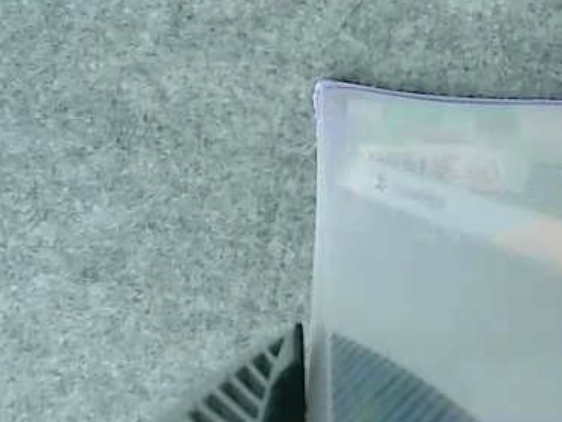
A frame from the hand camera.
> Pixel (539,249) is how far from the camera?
20 centimeters
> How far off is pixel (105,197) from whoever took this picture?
28 centimeters
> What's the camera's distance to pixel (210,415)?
11 centimeters
